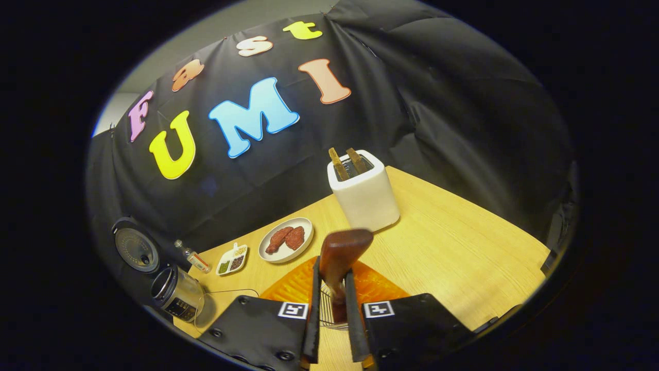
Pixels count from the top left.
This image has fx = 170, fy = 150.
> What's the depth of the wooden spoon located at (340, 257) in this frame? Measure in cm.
Roughly 9.2 centimetres.
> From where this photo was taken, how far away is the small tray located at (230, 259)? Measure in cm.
Roughly 48.5 centimetres.
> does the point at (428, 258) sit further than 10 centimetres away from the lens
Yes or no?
Yes.
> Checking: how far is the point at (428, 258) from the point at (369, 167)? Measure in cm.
Roughly 23.4 centimetres.
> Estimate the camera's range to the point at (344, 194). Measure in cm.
Roughly 31.3 centimetres.
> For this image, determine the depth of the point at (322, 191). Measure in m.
Roughly 0.813 metres.
